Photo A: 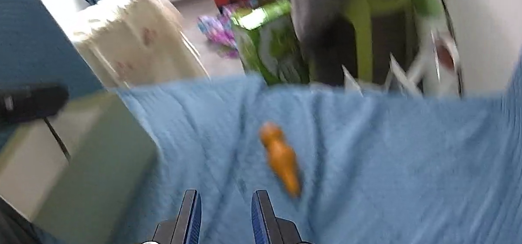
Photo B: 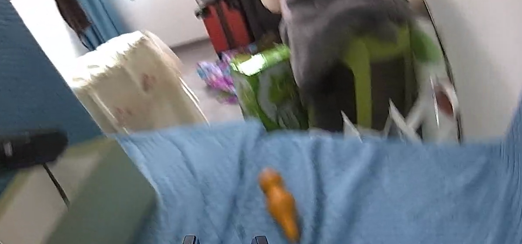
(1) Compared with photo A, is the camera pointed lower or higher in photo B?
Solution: higher
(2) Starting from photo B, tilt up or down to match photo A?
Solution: down
